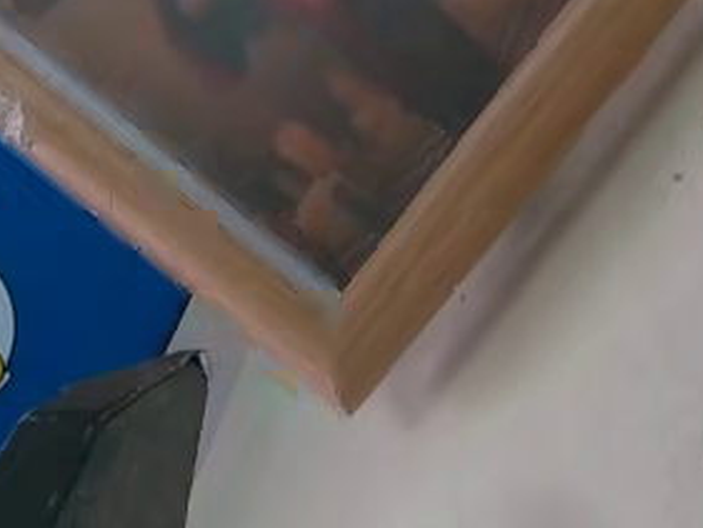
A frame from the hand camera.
Measured in 3D, the distance from pixel (x=201, y=401) to pixel (x=524, y=143) is 8.9 centimetres.
The distance of pixel (x=123, y=193) from pixel (x=18, y=111) is about 2.6 centimetres.
In camera coordinates, pixel (x=201, y=401) has a depth of 10.5 centimetres.
Pixel (x=661, y=521) sits 12.4 centimetres from the camera.
The distance of pixel (x=226, y=73) from pixel (x=101, y=96) is about 2.5 centimetres.
Relative to the camera, pixel (x=226, y=73) sits at a depth of 19.3 centimetres.
Pixel (x=18, y=111) is at a depth of 19.5 centimetres.
